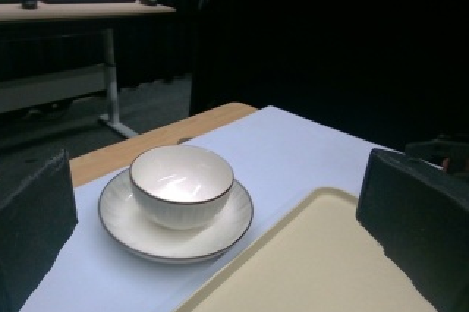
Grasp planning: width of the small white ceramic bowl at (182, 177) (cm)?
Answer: about 10.9 centimeters
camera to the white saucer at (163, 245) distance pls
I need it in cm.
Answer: about 34.6 centimeters
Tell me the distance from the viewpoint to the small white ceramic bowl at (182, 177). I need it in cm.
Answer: about 39.1 centimeters
